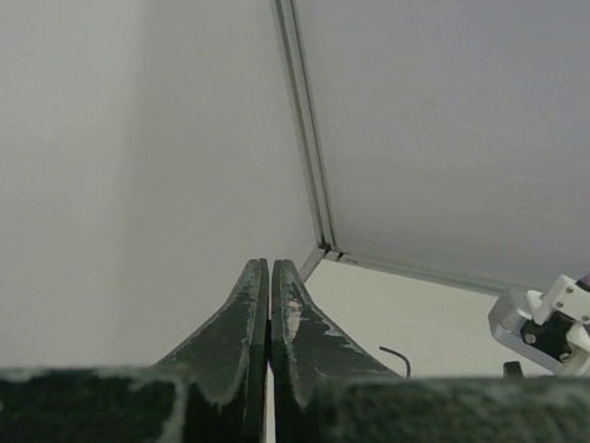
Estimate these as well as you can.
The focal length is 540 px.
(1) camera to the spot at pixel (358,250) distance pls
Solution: Around 1032 millimeters
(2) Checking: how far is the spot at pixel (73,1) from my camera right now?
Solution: Around 496 millimeters
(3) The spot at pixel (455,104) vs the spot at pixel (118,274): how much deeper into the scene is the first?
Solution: Around 162 millimeters
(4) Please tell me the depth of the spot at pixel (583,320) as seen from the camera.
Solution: Around 283 millimeters
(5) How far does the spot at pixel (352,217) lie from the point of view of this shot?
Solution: Around 991 millimeters
